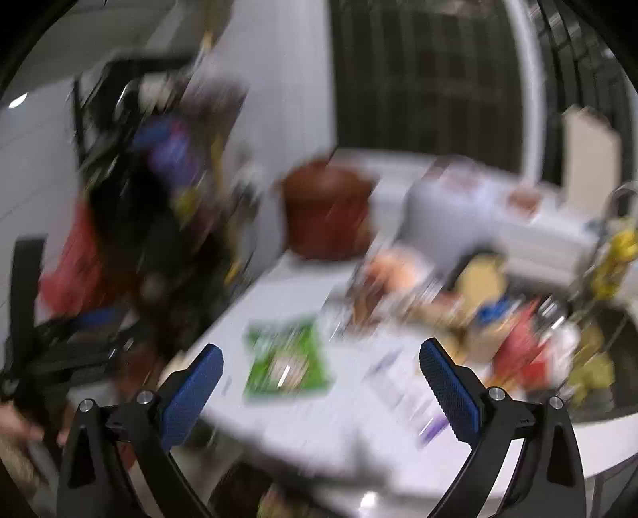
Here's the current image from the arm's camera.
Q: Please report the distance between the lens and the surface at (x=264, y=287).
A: 496 millimeters.
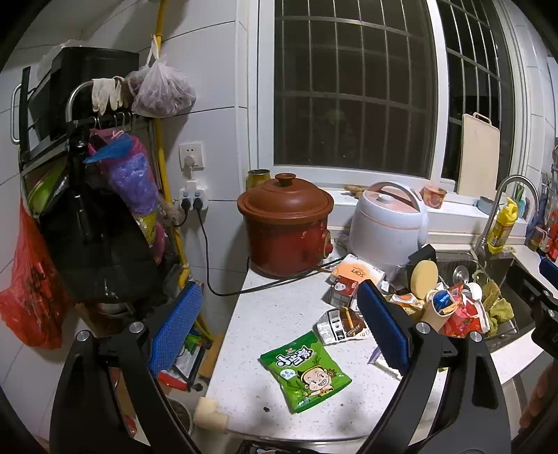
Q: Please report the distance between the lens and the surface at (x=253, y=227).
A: 470 millimeters.
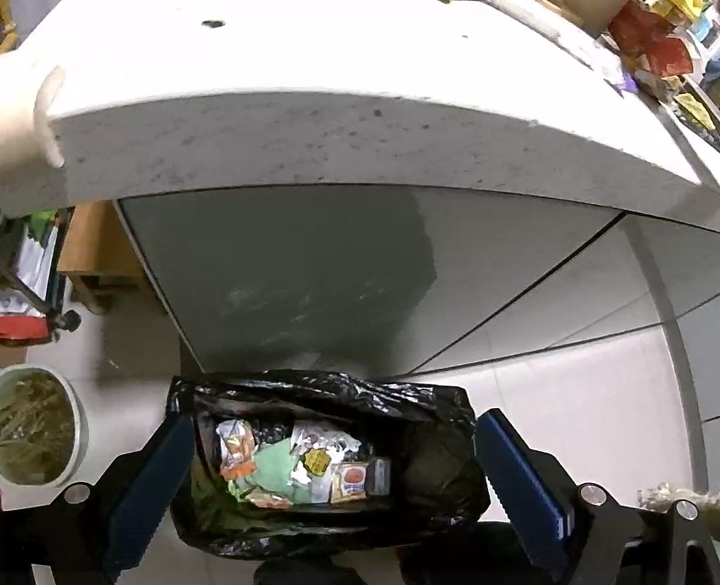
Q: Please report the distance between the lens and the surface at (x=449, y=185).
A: 165 millimeters.
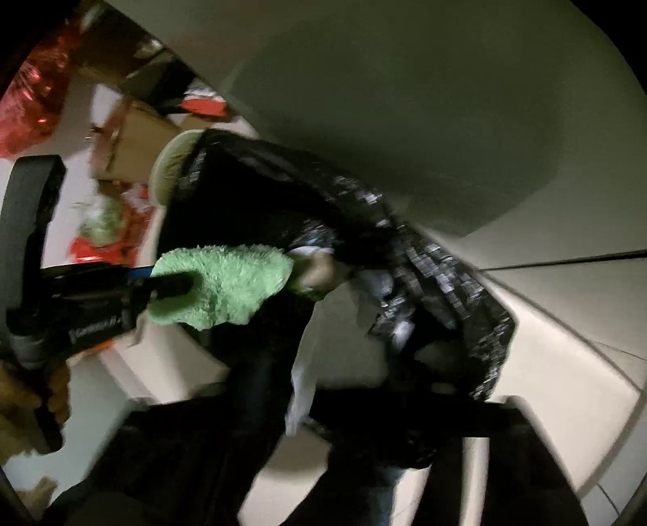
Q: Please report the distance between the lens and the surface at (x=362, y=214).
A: 191 millimeters.
